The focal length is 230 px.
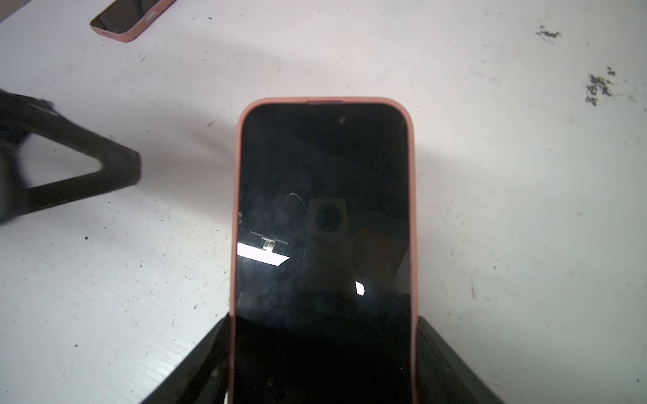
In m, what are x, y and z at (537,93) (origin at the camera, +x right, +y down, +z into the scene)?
(0.242, -0.111, 0.255)

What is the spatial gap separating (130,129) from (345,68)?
0.853 ft

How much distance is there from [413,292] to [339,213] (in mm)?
40

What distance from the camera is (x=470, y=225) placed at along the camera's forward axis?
0.657ft

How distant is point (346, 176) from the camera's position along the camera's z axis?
3.60 inches

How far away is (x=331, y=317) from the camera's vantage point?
87 mm

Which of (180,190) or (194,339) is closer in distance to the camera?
(194,339)

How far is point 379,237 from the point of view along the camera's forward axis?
89 mm

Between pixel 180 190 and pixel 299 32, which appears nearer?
pixel 180 190

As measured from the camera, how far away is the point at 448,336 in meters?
0.169

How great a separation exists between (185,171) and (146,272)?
0.312 ft

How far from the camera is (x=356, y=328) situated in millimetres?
86

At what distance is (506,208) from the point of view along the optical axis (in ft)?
0.672

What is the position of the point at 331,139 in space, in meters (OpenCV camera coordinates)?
(0.004, -0.023, 0.093)

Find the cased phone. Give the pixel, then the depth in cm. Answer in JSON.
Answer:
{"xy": [322, 209], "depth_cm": 9.0}

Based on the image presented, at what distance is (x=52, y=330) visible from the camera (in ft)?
0.591

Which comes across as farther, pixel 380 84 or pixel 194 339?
pixel 380 84

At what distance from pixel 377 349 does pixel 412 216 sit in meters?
0.049
